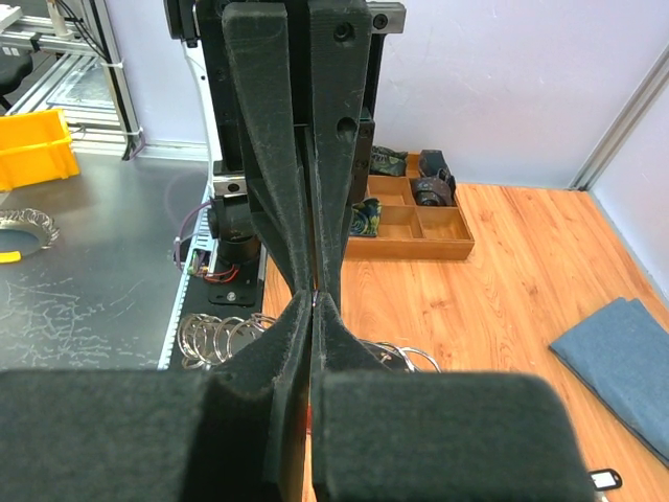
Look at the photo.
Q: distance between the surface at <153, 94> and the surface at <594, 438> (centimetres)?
93.0

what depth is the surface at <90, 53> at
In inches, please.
43.3

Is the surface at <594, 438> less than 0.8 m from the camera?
yes

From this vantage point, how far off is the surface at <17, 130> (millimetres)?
748

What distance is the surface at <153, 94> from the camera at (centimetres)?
78.8

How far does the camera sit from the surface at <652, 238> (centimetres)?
78.4

